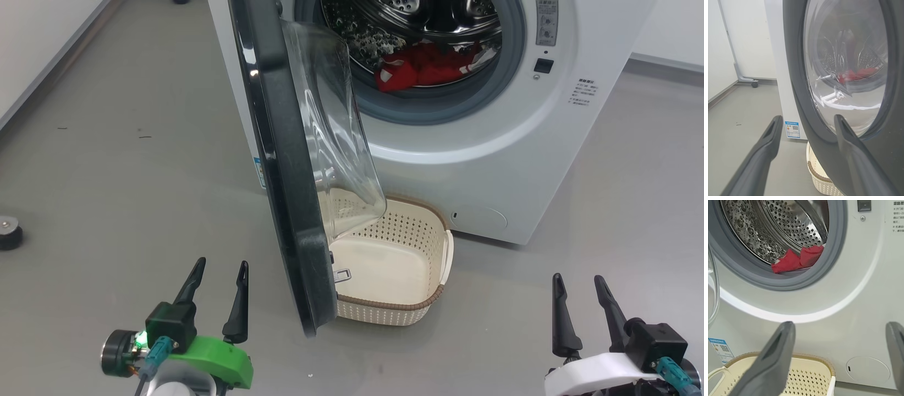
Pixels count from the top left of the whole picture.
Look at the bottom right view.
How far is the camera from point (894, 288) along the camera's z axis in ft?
1.275

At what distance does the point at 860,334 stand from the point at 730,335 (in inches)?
13.63

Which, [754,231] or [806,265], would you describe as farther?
[754,231]

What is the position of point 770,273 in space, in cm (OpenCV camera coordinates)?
(-7.8, -5.2, 52.5)

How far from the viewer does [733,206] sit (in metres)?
0.707

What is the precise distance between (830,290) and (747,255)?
0.224 metres

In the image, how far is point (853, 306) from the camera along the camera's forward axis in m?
0.435

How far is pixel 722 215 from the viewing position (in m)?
0.547

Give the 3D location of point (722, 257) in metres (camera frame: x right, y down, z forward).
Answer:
(-0.174, -0.084, 0.516)

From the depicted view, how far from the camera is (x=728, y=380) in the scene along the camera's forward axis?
1.737 ft

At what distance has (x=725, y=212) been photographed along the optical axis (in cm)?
55.3

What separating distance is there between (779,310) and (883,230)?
0.280 m

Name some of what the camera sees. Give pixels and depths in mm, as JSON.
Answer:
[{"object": "machine", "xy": [897, 293], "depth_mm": 391}]

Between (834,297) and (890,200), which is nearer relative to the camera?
(890,200)

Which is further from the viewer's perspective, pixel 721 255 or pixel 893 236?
pixel 721 255

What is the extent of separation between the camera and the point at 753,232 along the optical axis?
0.751m

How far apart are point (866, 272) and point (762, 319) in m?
0.261

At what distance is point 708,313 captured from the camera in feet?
1.051
